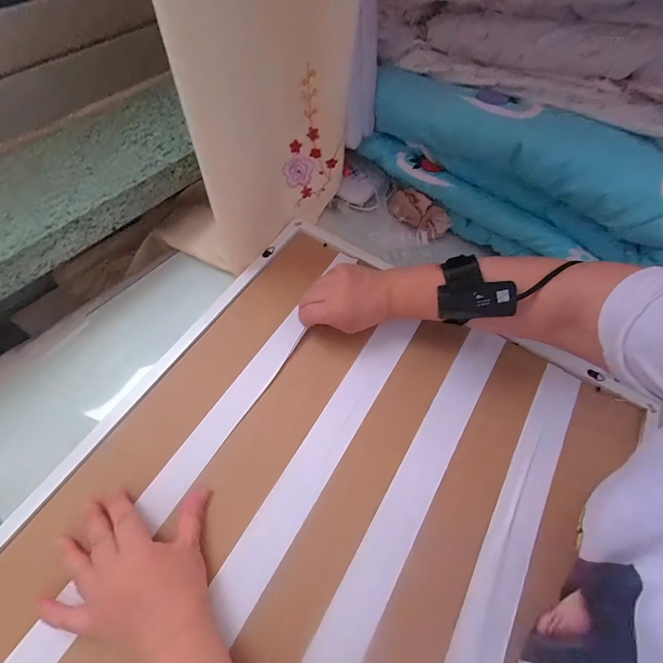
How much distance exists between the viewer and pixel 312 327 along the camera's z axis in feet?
1.336

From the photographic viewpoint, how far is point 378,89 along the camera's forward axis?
1.571 ft

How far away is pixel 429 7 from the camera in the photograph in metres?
0.443

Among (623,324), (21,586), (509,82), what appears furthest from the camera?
(509,82)

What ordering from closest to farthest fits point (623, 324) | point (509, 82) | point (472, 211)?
point (623, 324)
point (509, 82)
point (472, 211)

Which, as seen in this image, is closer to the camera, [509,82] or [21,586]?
[21,586]

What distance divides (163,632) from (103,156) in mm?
482

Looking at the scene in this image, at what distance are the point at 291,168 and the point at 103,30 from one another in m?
0.272

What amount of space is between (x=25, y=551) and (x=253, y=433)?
0.886 feet

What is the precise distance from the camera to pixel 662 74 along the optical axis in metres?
0.339

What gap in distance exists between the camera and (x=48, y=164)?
15.60 inches

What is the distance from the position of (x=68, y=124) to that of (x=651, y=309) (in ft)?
2.122

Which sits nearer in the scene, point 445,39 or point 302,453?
point 302,453

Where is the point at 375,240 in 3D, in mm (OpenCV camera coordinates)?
(68, -142, 529)

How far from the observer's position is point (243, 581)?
1.005ft

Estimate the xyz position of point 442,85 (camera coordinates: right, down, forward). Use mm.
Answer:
(142, -315, 436)

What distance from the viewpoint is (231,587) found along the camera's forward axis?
302 millimetres

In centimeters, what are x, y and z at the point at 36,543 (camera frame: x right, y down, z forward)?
(-32.3, 23.2, 37.3)

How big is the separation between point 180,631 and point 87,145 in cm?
51.3

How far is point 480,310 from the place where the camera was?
12.68 inches

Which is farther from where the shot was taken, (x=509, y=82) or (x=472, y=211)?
(x=472, y=211)

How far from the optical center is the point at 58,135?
420 millimetres

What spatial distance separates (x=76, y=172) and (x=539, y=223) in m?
0.564
